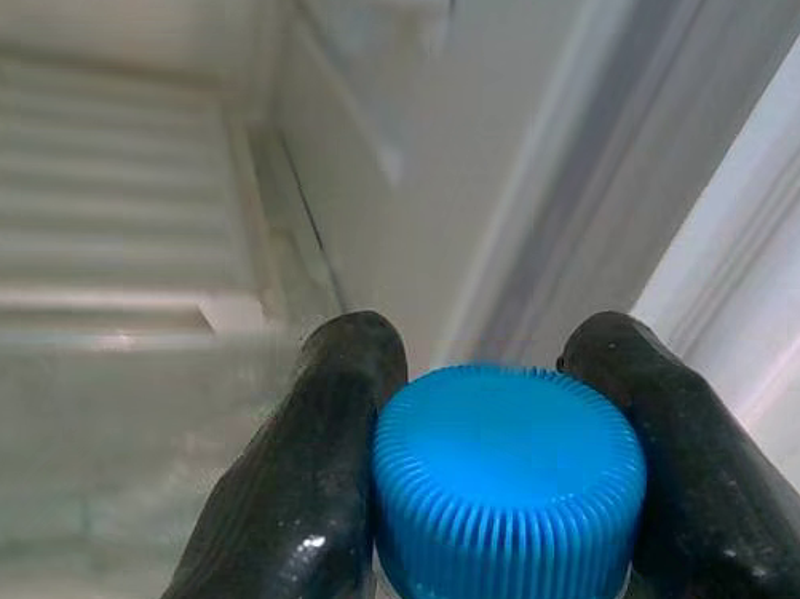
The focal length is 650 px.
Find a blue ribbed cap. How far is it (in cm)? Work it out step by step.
Position in the image: (508, 497)
Edge pixels: (377, 506), (639, 506)
Span in the image = 639 - 377 = 262 px
True span ≈ 2.7 cm
Depth = focal length × true span / span in the image = 650 × 2.7 / 262 = 6.7 cm
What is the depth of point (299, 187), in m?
0.402
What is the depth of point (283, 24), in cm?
45.0
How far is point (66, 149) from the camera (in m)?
0.335
